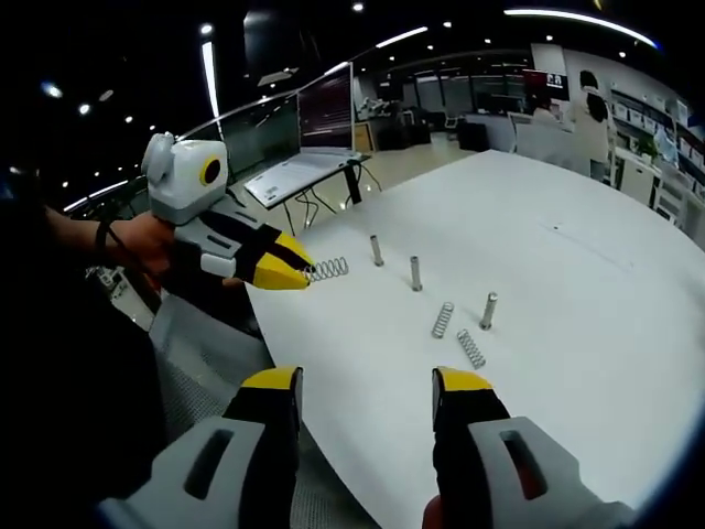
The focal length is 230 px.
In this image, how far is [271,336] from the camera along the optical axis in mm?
341

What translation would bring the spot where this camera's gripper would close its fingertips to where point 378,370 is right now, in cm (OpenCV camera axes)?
(1.6, 6.0, 13.7)

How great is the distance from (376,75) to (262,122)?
3.028 metres

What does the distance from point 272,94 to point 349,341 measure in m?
6.290

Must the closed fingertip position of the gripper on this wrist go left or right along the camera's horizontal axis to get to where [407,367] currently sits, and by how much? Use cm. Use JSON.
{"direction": "right", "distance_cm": 5.0}

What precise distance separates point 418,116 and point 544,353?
577.7cm

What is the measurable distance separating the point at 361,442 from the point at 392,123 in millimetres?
5376

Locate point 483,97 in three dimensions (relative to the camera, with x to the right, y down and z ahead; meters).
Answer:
(2.658, -3.759, 3.539)

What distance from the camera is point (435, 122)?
451.9 centimetres

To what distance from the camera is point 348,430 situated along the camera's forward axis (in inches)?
8.26

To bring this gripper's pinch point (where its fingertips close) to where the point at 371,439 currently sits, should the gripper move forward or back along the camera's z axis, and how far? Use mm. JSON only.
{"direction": "forward", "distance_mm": 72}

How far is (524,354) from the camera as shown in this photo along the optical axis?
0.220 metres

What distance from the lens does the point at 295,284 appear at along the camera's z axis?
0.197m

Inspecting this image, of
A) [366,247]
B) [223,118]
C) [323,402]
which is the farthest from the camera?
[223,118]

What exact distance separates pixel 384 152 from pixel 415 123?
1071mm

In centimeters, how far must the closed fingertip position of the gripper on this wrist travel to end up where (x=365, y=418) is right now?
13.7

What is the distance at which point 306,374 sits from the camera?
27.8cm

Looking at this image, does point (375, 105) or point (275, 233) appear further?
point (375, 105)

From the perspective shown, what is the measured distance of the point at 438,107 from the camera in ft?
14.020

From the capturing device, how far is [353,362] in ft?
0.917

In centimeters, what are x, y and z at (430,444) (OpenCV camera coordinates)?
(6.9, 17.6, 17.8)

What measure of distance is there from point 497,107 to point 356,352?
18.895 feet

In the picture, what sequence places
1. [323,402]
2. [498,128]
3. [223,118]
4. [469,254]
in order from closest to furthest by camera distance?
[323,402], [469,254], [498,128], [223,118]

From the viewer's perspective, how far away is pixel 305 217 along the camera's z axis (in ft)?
8.459

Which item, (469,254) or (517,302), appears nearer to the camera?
(517,302)

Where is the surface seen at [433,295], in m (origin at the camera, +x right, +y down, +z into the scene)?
(0.107, 0.039, 0.334)

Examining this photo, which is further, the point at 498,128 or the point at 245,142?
the point at 245,142
